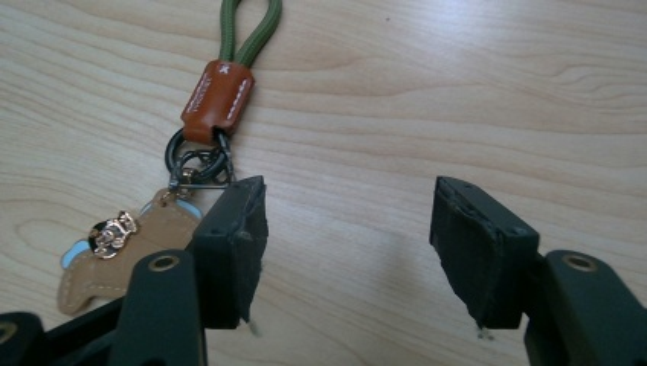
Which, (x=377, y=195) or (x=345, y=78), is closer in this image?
(x=377, y=195)

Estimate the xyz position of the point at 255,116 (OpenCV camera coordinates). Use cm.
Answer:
(-3.1, -3.0, 15.2)

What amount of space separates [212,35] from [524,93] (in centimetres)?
15.8

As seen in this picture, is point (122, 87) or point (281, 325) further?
point (122, 87)

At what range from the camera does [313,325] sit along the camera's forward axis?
0.12m

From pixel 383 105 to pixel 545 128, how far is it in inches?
2.89

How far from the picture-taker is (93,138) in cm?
14.9

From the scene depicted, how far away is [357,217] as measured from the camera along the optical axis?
134 millimetres

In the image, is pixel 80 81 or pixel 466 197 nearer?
pixel 466 197

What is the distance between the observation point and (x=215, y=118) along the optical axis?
0.453ft

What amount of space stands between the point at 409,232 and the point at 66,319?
0.13 metres

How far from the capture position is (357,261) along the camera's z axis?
0.416 feet

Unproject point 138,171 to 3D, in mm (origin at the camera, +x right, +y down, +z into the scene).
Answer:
(-80, -5, 142)

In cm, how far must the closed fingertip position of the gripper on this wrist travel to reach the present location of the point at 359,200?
2.5

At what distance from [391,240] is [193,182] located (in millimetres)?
82

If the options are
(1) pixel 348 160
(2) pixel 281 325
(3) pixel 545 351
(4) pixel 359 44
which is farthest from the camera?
(4) pixel 359 44

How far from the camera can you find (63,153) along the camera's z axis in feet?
0.48

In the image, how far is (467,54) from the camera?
0.17 metres

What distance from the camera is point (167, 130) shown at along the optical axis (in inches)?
5.92

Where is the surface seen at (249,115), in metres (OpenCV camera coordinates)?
(-0.034, -0.031, 0.153)

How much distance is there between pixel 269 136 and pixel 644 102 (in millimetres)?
175

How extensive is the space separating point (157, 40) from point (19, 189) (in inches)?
3.70

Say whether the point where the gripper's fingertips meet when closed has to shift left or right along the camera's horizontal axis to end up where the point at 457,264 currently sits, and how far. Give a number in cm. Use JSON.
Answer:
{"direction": "right", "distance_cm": 2.5}

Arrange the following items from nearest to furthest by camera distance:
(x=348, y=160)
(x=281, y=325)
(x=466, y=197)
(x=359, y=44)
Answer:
(x=466, y=197), (x=281, y=325), (x=348, y=160), (x=359, y=44)

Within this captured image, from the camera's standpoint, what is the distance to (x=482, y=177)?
14.0 cm

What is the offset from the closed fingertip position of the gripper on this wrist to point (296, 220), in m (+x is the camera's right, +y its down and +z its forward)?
(-0.019, 0.009, 0.021)

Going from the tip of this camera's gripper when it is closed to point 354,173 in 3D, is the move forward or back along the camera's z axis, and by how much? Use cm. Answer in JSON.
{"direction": "forward", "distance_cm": 2.9}
